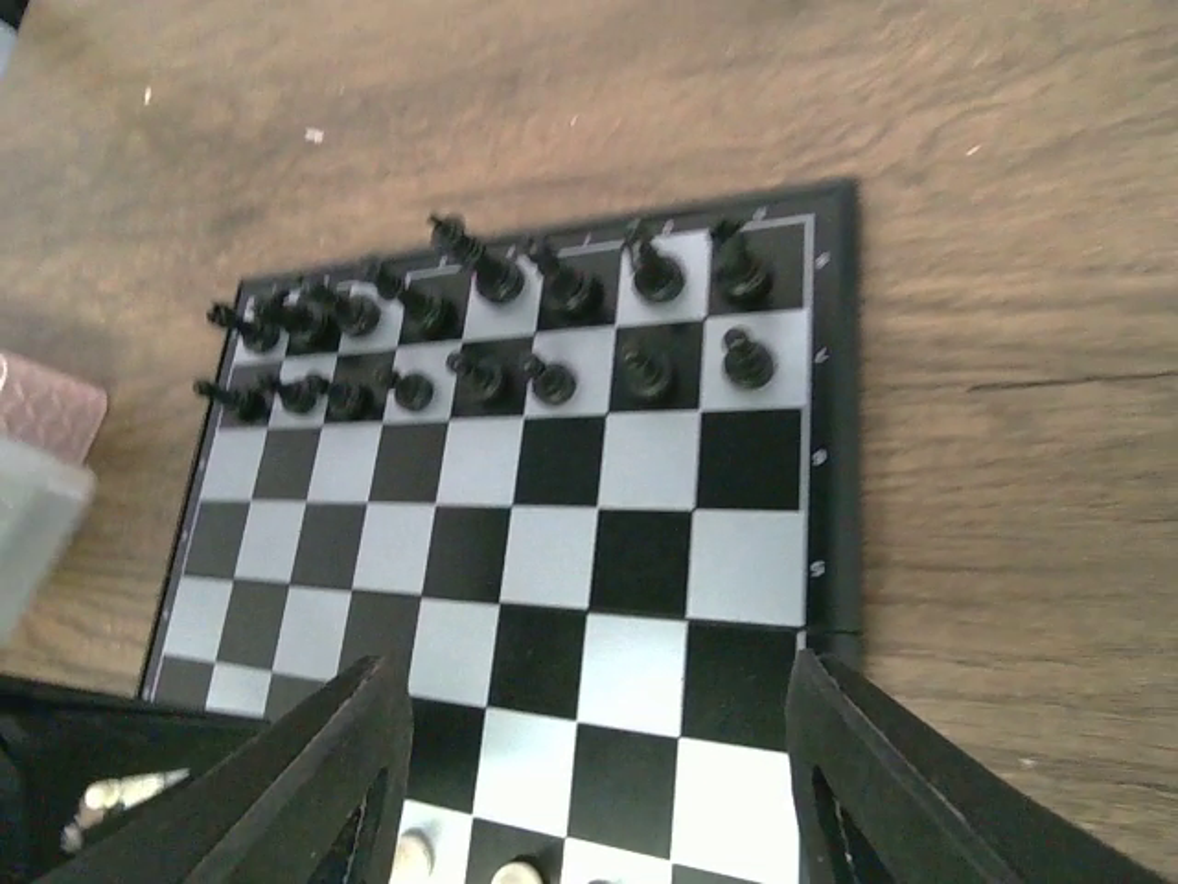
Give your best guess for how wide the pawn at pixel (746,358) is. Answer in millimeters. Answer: 15
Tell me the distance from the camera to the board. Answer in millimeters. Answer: 224
